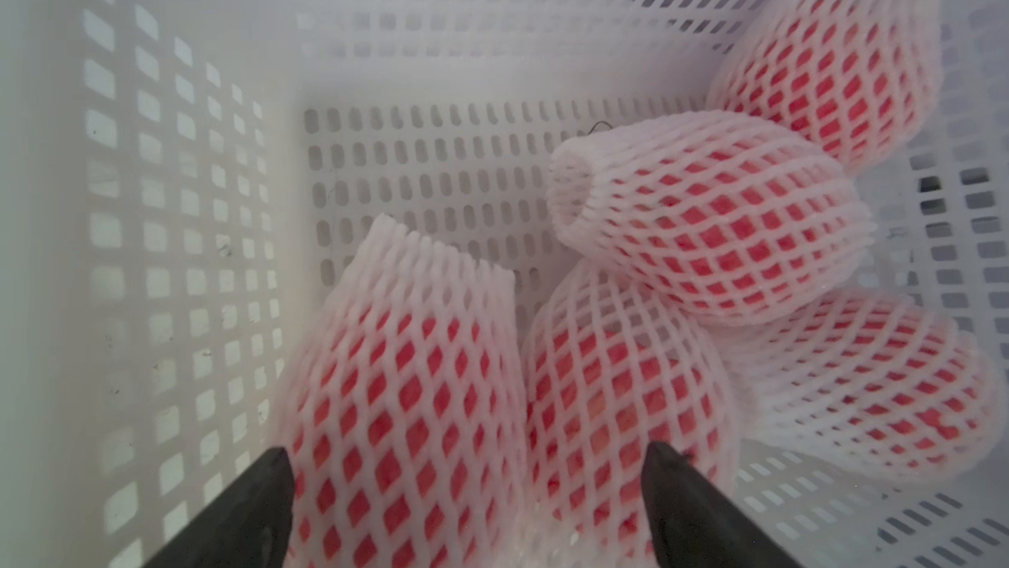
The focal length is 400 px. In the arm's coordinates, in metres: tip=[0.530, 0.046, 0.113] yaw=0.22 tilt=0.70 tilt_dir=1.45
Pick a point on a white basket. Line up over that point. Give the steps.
White basket: at (379, 42)
Where the gripper would land: (450, 448)
Error right in the picture ≈ -0.022 m
Error up in the picture ≈ 0.142 m
Picture right, in the arm's axes = (cos(yaw), sin(yaw)) = (cos(0.22), sin(0.22)) = (0.976, 0.218)
Picture up, in the arm's axes = (-sin(yaw), cos(yaw)) = (-0.218, 0.976)
Move = error right × picture right + error up × picture up = -0.022 × (0.976, 0.218) + 0.142 × (-0.218, 0.976) = (-0.052, 0.134) m
Goal = tip + move = (0.530, 0.046) + (-0.052, 0.134) = (0.478, 0.180) m
Distance to move = √((-0.052)² + 0.134²) = 0.144 m
Lined up before moving (within 0.02 m)? 0.144 ≥ 0.02, so no
